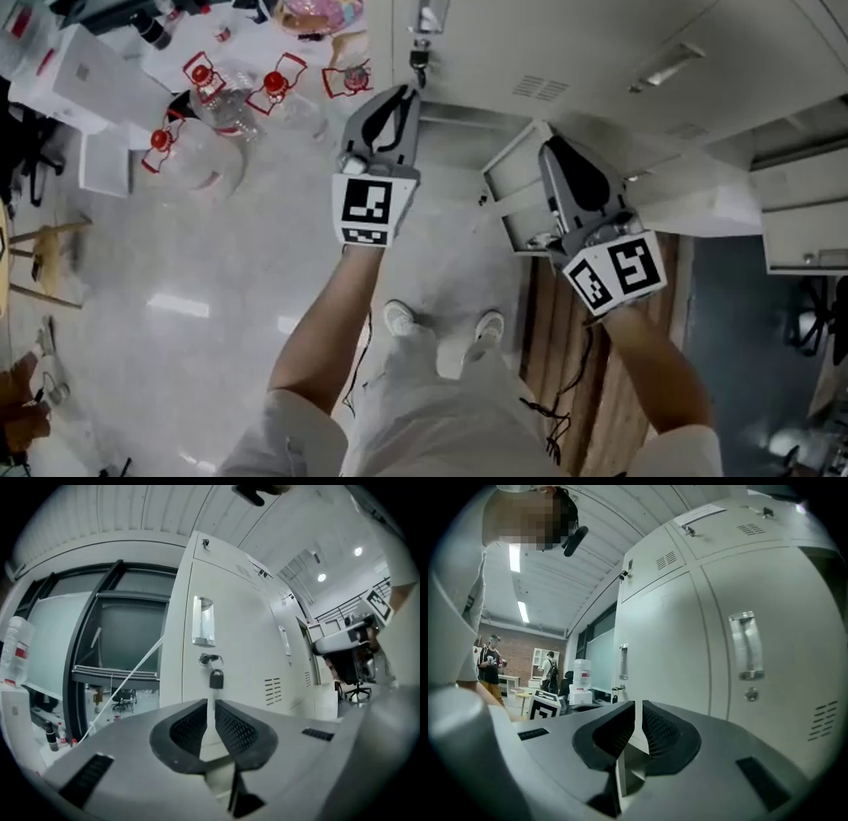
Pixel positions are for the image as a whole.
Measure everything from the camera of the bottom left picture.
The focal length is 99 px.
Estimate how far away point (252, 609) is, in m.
0.255
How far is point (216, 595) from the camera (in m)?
0.211
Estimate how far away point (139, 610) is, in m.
0.855
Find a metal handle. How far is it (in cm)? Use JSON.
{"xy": [203, 622], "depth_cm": 17.7}
